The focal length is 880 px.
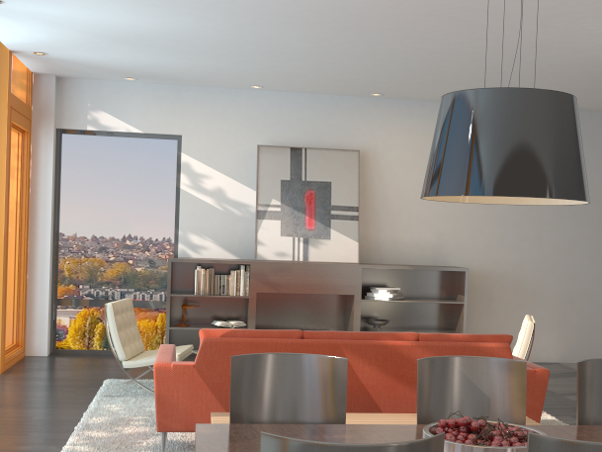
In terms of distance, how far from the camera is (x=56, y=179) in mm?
10136

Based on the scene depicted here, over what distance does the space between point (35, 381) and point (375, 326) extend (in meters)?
3.77

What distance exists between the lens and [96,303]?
401 inches

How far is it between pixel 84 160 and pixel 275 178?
7.21 ft

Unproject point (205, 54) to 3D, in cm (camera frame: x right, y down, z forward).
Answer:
(-91, -163, 846)

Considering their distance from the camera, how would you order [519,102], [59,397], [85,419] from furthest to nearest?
[59,397], [85,419], [519,102]

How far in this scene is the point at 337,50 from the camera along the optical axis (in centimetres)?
801

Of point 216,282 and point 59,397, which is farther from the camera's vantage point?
point 216,282

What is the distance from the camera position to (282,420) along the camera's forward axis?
3.59 metres

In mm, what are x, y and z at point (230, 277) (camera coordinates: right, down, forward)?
(-778, 573, 9764)

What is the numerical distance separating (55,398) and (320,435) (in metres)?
4.81

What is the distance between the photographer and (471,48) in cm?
768

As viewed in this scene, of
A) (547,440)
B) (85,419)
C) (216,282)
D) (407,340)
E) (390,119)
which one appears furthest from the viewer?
(390,119)

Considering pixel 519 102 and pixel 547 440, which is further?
pixel 519 102

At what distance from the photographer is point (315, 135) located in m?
10.4

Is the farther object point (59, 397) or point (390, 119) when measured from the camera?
point (390, 119)

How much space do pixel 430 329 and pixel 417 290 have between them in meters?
0.50

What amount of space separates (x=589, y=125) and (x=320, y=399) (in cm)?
830

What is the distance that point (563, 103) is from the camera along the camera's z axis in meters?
2.78

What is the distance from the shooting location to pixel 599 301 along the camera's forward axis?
35.6ft

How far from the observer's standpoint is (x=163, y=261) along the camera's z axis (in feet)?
33.8

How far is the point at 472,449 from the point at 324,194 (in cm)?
754

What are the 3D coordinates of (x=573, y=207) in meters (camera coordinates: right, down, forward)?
(3.40, -0.23, 10.82)
